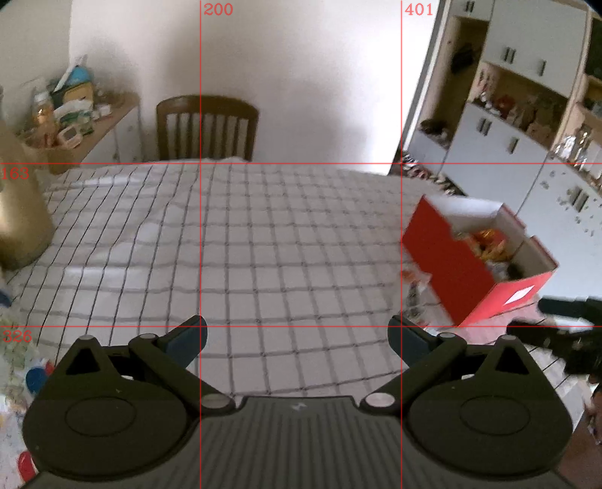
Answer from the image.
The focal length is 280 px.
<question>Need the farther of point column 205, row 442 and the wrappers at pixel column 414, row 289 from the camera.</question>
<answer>The wrappers at pixel column 414, row 289</answer>
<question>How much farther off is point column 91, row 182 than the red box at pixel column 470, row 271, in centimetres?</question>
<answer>About 13.2 centimetres</answer>
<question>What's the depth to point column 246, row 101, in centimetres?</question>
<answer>About 110.8 centimetres</answer>
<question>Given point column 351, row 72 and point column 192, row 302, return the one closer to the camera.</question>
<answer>Point column 192, row 302</answer>
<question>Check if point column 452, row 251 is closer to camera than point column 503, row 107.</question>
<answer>Yes</answer>
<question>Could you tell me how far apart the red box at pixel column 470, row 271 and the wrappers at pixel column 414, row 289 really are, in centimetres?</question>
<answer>About 9.7 centimetres</answer>
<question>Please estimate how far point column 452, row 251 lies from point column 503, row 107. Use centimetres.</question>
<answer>About 265.6 centimetres</answer>
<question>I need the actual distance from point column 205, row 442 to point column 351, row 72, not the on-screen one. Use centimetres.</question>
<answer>About 137.4 centimetres</answer>
